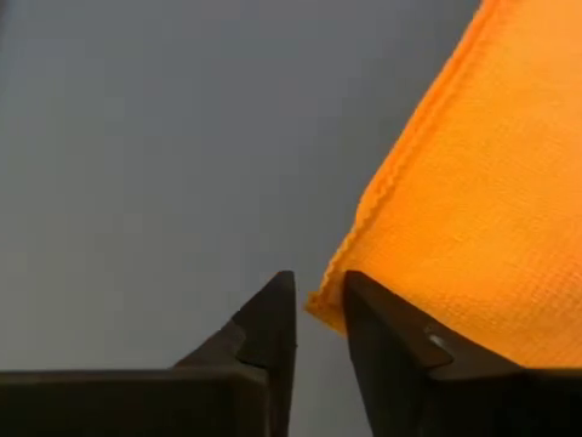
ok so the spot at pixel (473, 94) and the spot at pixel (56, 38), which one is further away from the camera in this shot the spot at pixel (56, 38)
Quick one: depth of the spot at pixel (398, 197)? 11.8 cm
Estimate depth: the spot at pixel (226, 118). 19.2 cm
